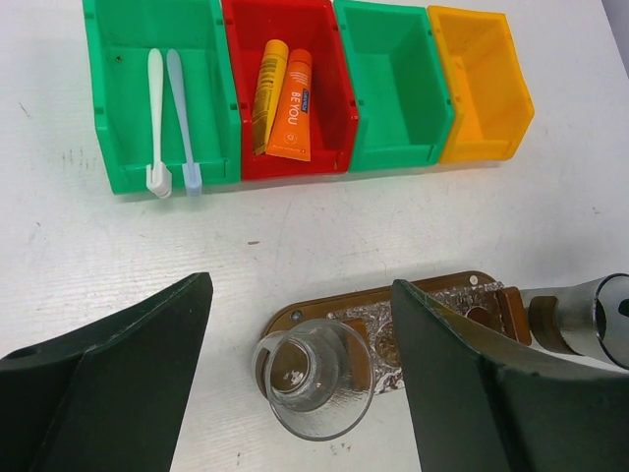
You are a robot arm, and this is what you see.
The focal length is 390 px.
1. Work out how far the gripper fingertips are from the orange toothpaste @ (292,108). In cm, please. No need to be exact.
Around 30 centimeters, I'd say.
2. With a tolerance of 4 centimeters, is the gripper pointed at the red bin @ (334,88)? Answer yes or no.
No
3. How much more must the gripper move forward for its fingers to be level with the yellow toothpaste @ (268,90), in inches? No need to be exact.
Estimated 12 inches.
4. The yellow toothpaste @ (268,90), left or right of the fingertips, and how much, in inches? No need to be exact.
2 inches left or so.
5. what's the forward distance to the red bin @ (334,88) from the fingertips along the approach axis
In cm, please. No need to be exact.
31 centimeters ahead.
